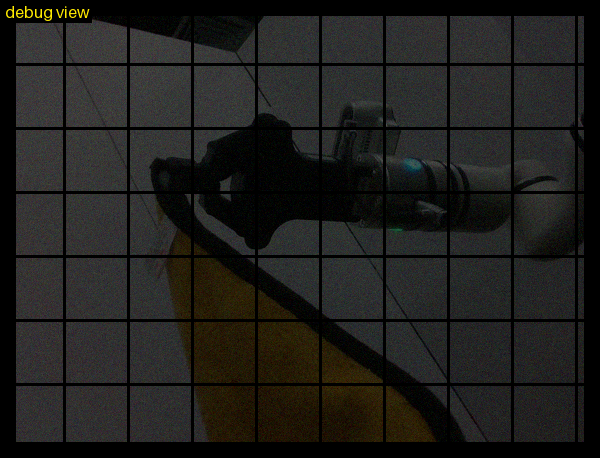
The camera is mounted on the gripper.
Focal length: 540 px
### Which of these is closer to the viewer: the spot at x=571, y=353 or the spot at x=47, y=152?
The spot at x=47, y=152

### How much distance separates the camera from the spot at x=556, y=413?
72.8 centimetres

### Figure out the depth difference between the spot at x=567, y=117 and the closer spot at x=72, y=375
21.8 centimetres

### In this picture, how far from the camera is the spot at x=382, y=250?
87.5 centimetres

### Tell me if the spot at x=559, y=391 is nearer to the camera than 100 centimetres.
Yes

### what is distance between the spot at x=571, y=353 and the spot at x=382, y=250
30.0 centimetres

